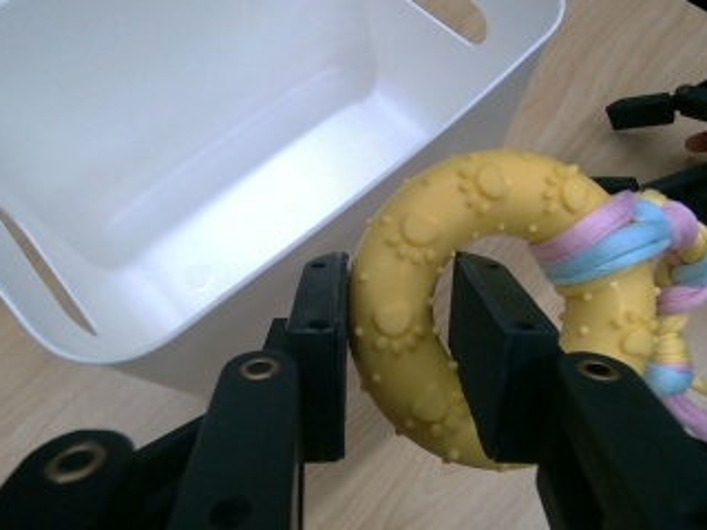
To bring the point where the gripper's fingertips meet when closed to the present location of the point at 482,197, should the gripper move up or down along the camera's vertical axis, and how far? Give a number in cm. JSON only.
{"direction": "up", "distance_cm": 2.0}

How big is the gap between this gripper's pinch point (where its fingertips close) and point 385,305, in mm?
29

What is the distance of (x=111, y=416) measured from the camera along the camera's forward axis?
0.938 ft

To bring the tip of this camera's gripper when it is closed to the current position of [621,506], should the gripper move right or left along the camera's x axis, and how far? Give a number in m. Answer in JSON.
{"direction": "right", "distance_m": 0.018}

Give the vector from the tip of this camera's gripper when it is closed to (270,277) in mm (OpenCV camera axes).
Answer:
(-39, -3, 56)

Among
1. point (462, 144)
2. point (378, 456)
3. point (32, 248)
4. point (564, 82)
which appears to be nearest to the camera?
point (462, 144)

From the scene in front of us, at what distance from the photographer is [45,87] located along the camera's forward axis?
0.793 ft

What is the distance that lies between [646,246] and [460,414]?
0.044 meters

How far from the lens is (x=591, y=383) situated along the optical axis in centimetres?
6.5

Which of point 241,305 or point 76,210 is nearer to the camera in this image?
point 241,305

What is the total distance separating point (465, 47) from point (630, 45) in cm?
20.8

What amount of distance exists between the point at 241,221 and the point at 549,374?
28.3 cm

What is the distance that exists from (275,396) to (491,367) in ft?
0.114

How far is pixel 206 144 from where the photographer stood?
1.122 ft

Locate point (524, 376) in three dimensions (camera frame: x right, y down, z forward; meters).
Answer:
(0.026, 0.017, 0.072)

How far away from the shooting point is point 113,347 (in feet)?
0.664

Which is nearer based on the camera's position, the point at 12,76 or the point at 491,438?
the point at 491,438

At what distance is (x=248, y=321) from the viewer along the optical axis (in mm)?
190

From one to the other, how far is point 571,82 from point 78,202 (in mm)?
372

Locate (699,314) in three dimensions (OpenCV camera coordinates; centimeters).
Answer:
(22.5, 3.2, 31.0)

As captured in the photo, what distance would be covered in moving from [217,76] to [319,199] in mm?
105

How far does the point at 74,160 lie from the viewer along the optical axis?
0.912 feet

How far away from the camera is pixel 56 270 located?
0.229 m

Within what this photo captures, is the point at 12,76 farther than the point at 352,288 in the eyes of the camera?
Yes

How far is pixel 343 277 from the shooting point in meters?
0.092

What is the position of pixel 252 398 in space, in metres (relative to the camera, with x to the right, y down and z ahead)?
(-0.013, 0.017, 0.062)

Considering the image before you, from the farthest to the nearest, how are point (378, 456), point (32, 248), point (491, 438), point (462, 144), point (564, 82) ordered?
point (564, 82), point (32, 248), point (378, 456), point (462, 144), point (491, 438)
